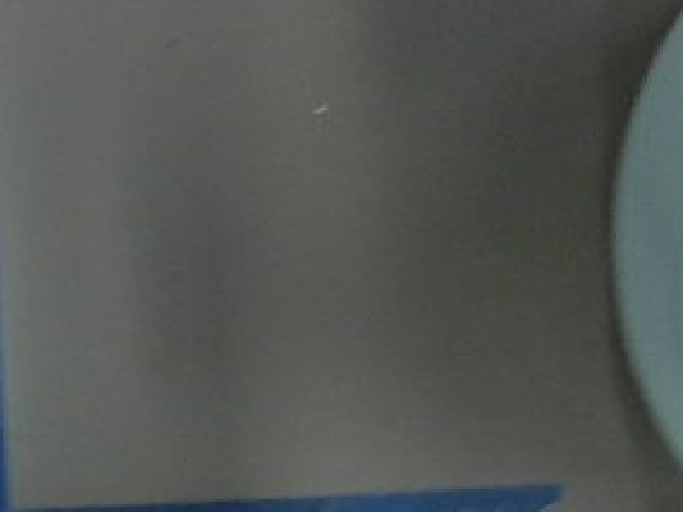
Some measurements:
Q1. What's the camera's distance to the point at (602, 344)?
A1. Around 40.3 cm.

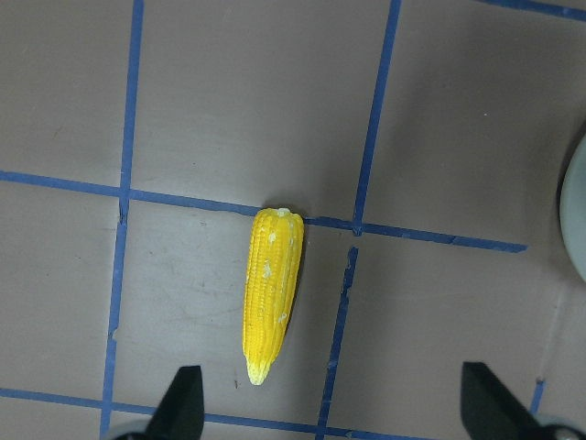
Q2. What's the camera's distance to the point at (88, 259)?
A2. Around 44.6 cm.

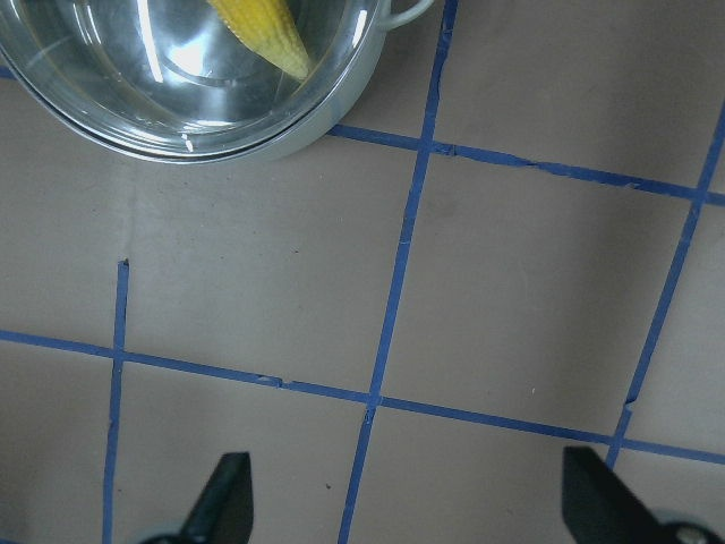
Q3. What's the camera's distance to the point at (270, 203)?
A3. Around 45.4 cm.

